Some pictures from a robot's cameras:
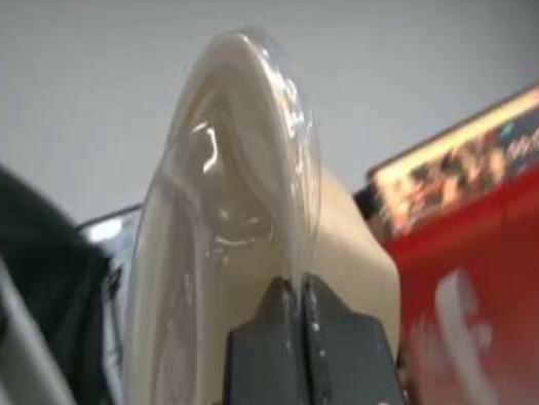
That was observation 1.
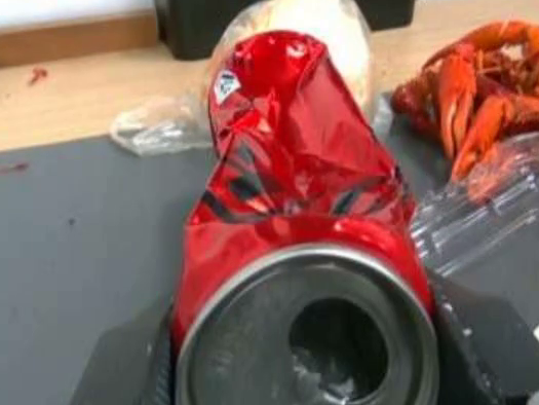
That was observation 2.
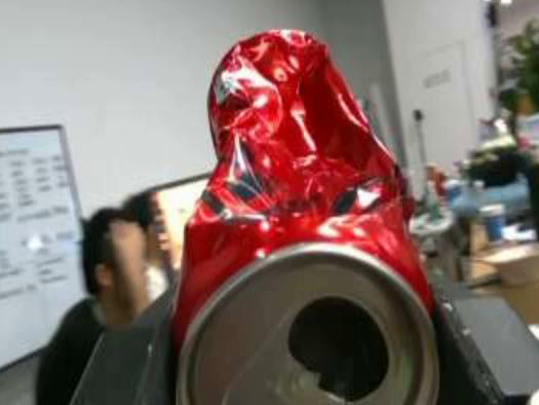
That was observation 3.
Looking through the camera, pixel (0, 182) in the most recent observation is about 253.8 cm away.
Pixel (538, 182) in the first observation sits 32.1 cm from the camera.
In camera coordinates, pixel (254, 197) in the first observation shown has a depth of 17.0 cm.
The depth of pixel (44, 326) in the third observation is 262.4 cm.
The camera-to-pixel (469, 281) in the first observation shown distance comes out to 35.4 cm.
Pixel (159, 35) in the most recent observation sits 381.4 cm from the camera.
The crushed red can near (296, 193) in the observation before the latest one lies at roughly 12.2 cm from the camera.
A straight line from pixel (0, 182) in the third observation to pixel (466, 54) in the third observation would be 438.4 cm long.
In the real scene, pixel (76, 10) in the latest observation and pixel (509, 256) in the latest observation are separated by 278.2 cm, point to point.
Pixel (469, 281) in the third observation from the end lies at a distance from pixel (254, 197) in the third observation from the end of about 23.9 cm.
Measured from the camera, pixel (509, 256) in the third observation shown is 148.3 cm away.
